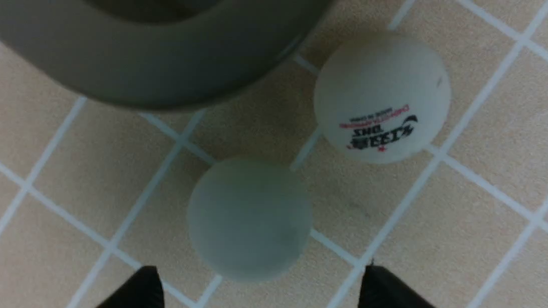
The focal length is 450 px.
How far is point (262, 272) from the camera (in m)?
0.14
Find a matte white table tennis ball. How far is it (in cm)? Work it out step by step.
Position in the image: (383, 88)
Edges: (317, 80), (446, 116)
Span in the image = √((446 - 317)² + (116 - 80)²) = 134 px
Real span ≈ 3.8 cm
Depth = focal length · real span / span in the image = 450 · 3.8 / 134 = 12.8 cm
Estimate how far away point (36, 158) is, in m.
0.17
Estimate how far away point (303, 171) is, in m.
0.16
